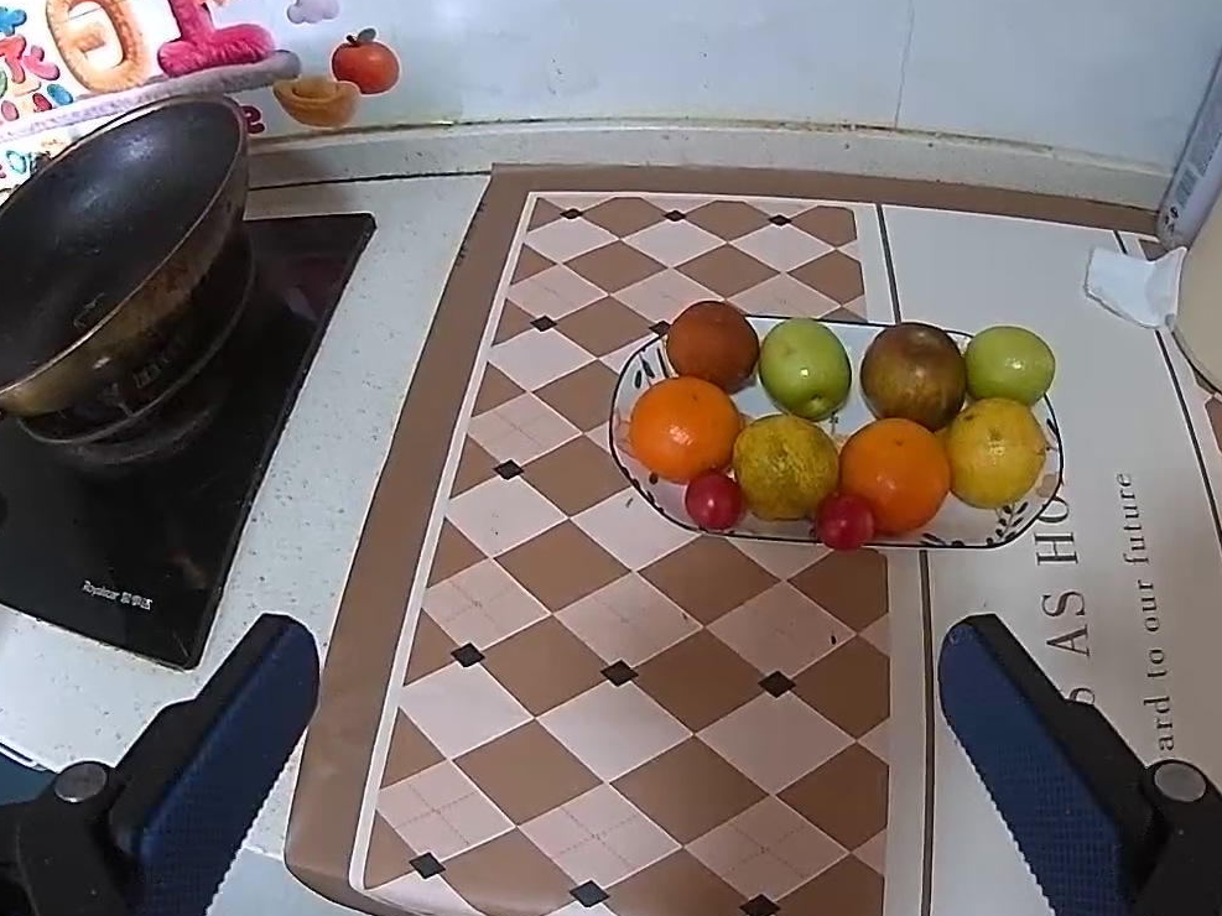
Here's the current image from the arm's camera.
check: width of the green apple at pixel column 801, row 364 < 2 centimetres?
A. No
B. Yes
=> A
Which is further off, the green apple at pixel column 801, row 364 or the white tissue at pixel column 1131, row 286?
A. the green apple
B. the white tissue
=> B
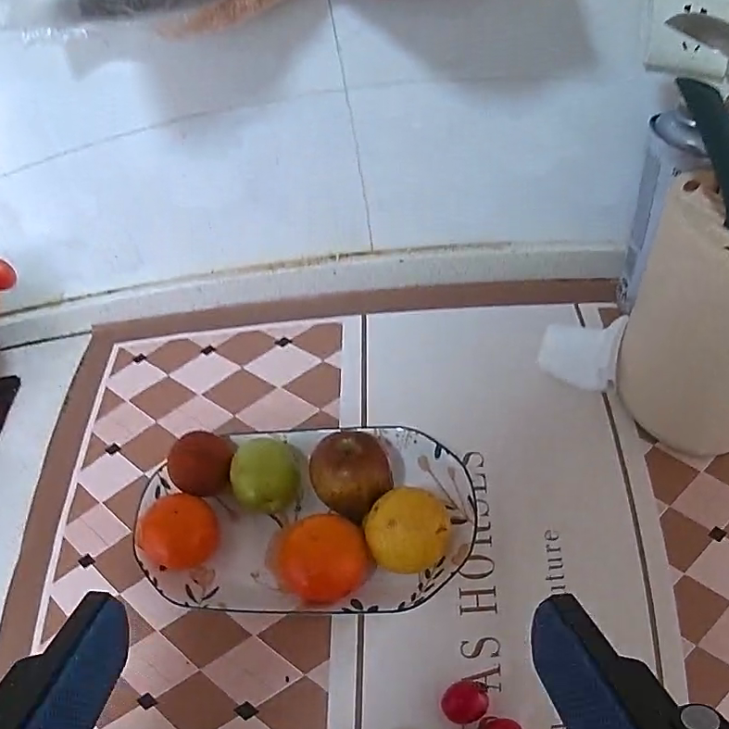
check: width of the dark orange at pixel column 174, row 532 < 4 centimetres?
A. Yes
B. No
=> B
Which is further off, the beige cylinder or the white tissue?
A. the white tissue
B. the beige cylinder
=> A
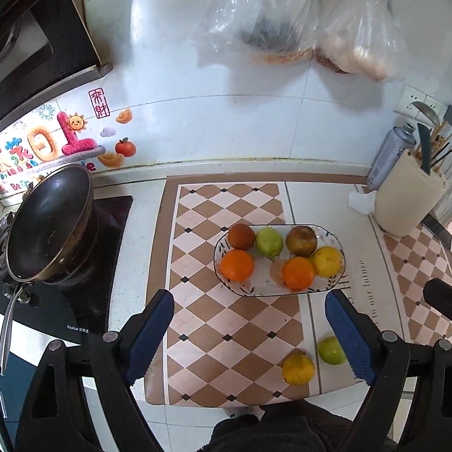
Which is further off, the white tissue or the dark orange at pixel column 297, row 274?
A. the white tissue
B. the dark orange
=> A
